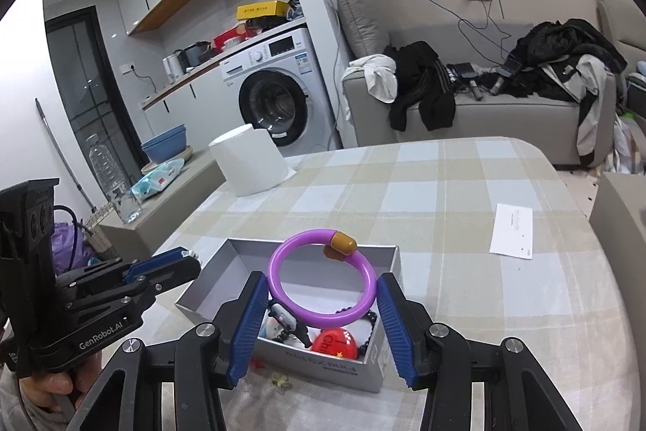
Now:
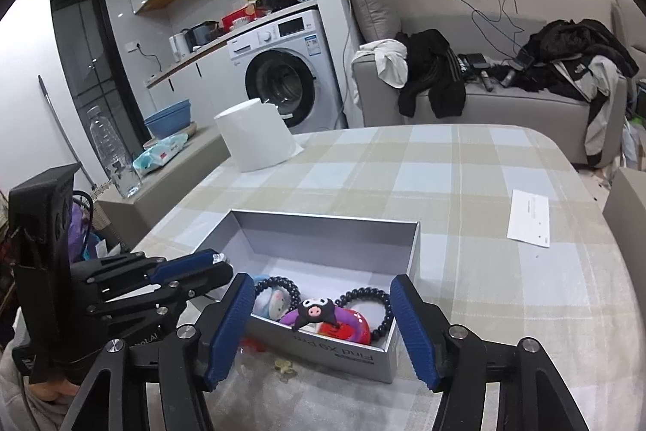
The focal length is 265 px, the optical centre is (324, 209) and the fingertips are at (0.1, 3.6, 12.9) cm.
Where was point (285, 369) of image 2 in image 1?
[282, 383]
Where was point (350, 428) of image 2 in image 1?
out of view
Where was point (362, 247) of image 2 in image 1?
[350, 268]
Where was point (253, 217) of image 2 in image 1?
[249, 245]
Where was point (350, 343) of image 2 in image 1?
[340, 358]
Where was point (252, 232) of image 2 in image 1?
[249, 257]
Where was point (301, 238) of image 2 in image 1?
[293, 263]
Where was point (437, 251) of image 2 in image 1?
[421, 269]
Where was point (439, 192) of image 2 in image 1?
[424, 211]
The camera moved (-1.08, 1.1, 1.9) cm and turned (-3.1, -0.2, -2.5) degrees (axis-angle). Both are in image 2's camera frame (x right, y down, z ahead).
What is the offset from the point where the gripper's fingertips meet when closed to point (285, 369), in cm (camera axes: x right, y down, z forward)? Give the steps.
Match in image 1: (282, 383)
Lens distortion: too large to triangulate
Estimated depth: about 16.8 cm
Right of the camera: about -2.8 cm
Down from the camera: about 11.7 cm
Offset = (right, down, depth) - fingertips = (-2.8, 11.7, 16.8) - (0.1, 3.6, 12.9) = (-2.9, 8.1, 3.9) cm
Would closing now pinch that exact spot? no
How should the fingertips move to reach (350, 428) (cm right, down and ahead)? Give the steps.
Match in image 1: out of view, so can't triangulate
Estimated depth: about 12.7 cm
Right of the camera: about 1.7 cm
Down from the camera: about 14.1 cm
Offset = (right, down, depth) - fingertips = (1.7, 14.1, 12.7) - (0.1, 3.6, 12.9) = (1.6, 10.5, -0.2) cm
Would closing now pinch that exact spot? no
